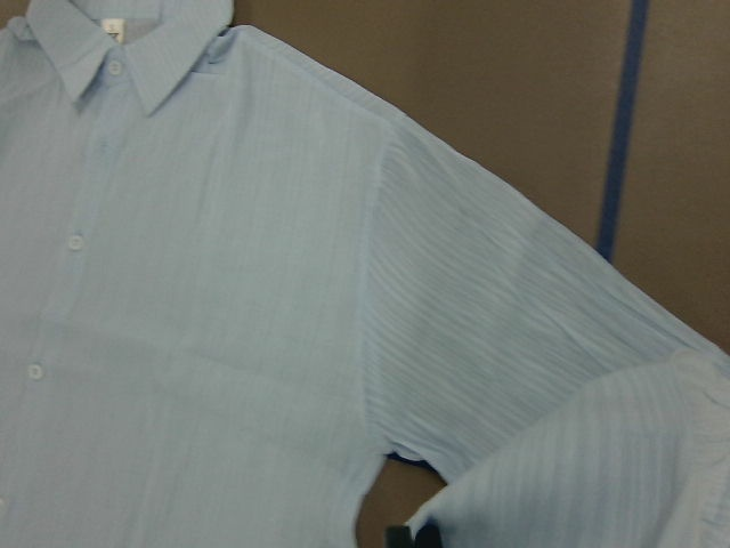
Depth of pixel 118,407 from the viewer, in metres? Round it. Pixel 118,407 lies at roughly 0.39 m from the camera.
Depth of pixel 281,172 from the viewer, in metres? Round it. Pixel 281,172 lies at roughly 0.38 m from the camera.
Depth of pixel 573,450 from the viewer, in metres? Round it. Pixel 573,450 lies at roughly 0.20 m from the camera.
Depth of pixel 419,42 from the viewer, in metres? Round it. Pixel 419,42 lies at roughly 0.37 m from the camera.
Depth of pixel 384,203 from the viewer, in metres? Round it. Pixel 384,203 lies at roughly 0.35 m from the camera.
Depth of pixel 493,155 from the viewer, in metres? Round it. Pixel 493,155 lies at roughly 0.34 m from the camera.
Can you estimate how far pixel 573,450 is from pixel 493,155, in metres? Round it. Measured in 3D, the distance from pixel 493,155 to pixel 573,450 is 0.20 m.
